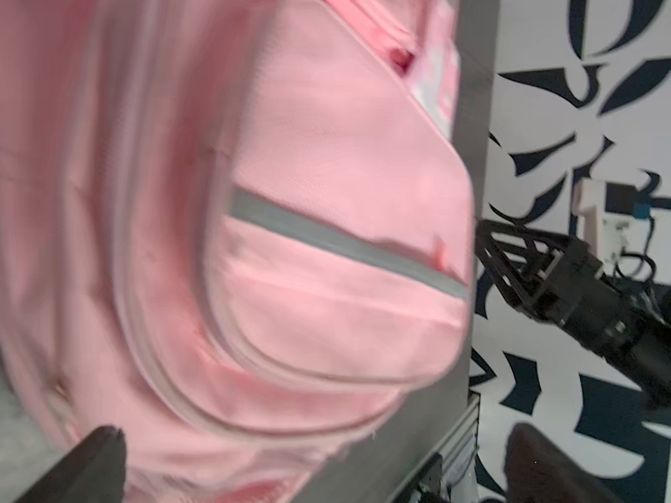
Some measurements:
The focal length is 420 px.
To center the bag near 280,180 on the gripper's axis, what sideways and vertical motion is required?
You'd move 0.008 m left and 0.029 m up.

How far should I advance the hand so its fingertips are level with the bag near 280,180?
0.084 m ahead.

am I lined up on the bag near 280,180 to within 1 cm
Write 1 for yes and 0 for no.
0

